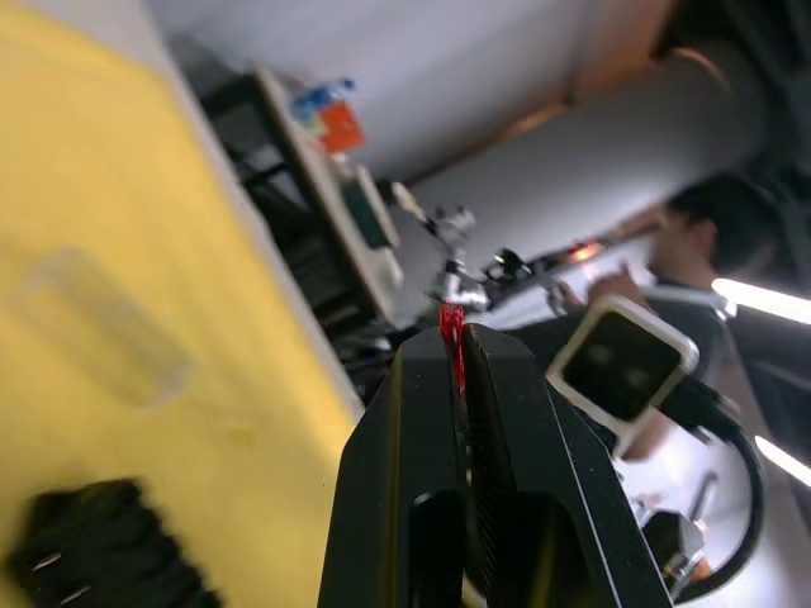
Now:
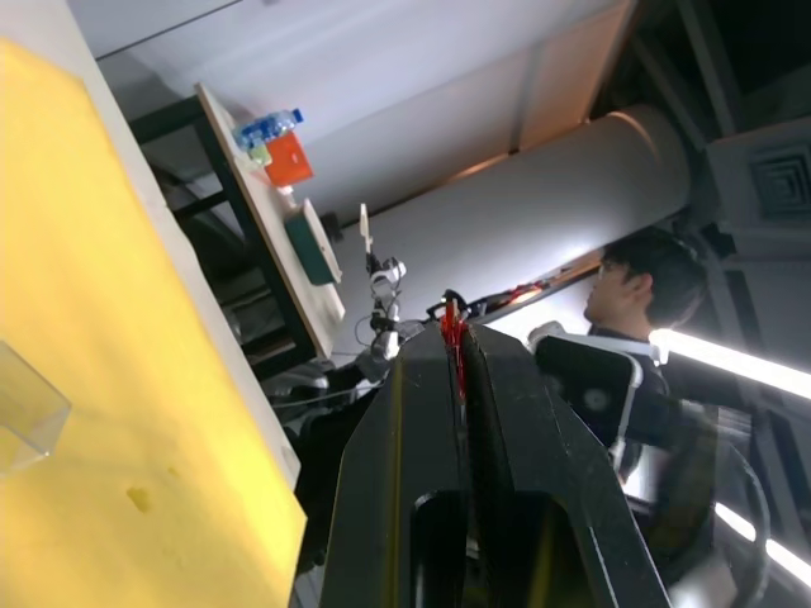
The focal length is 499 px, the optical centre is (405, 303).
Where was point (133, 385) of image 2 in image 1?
[230, 344]
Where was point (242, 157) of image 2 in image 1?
[299, 130]
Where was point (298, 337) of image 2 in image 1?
[359, 301]
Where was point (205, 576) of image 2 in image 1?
[300, 503]
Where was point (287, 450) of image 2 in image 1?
[356, 402]
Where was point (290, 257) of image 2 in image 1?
[349, 224]
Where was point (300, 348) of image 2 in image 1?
[361, 312]
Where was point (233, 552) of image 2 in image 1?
[320, 486]
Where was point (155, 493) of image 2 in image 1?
[255, 433]
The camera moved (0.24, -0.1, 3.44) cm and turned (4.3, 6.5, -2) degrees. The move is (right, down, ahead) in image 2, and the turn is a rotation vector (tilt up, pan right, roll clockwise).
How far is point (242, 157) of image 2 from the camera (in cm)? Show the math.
Match in image 1: (299, 130)
Lens distortion: small
Without the rotation = (299, 130) rotated by (-4.3, -6.5, 2) degrees = (247, 162)
Shift in x = 247 - 242 = 5 px, too small to triangulate
Estimated depth ≈ 128.5 cm
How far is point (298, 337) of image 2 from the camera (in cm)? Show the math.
Match in image 1: (359, 301)
Lens distortion: small
Without the rotation = (359, 301) rotated by (-4.3, -6.5, 2) degrees = (300, 336)
Shift in x = 300 - 298 = 2 px, too small to triangulate
Estimated depth ≈ 124.2 cm
